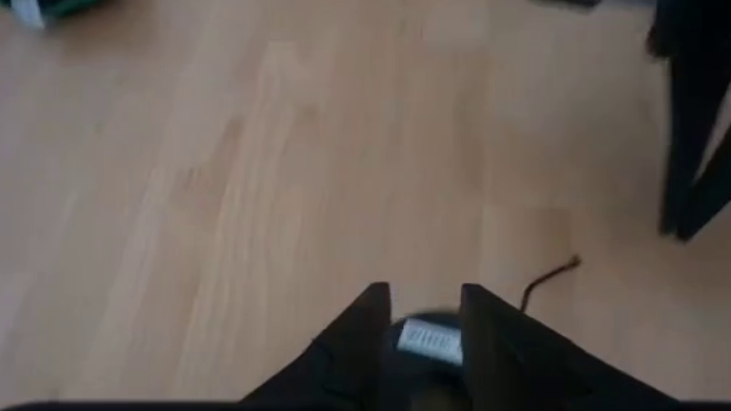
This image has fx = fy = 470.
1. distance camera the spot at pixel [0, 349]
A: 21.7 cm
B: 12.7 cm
A
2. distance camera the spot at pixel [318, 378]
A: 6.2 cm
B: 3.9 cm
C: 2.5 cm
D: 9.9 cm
A
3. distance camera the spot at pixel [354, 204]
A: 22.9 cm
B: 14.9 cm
A
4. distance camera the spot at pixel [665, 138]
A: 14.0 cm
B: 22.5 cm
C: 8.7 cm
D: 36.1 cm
B
